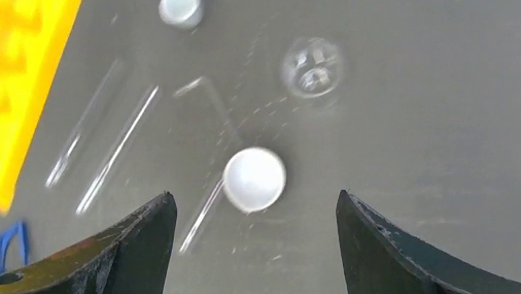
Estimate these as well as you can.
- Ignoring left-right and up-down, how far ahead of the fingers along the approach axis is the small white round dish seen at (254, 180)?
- 6.8in
